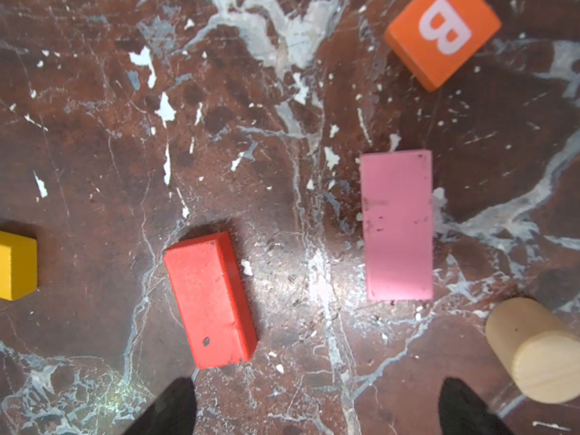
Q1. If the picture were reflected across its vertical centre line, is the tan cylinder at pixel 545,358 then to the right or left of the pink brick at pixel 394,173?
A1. Left

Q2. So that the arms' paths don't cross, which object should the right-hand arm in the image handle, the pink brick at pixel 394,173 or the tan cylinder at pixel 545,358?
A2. The tan cylinder

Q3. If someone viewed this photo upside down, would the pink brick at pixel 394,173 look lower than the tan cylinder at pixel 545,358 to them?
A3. Yes

